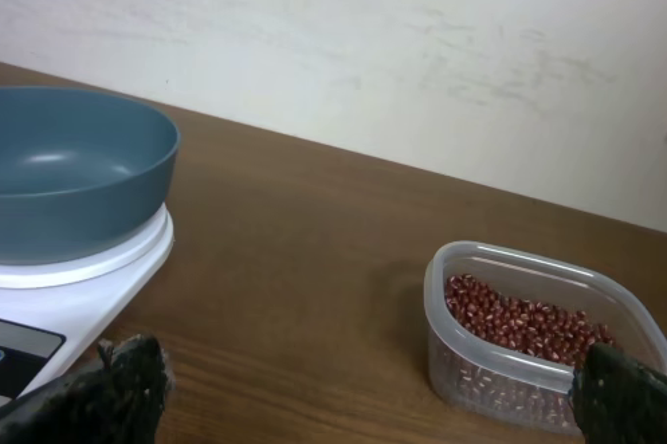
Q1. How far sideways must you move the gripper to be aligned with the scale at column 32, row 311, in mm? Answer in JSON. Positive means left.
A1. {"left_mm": 207}

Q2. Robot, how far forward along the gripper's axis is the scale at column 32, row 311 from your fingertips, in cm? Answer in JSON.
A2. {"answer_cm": 13.5}

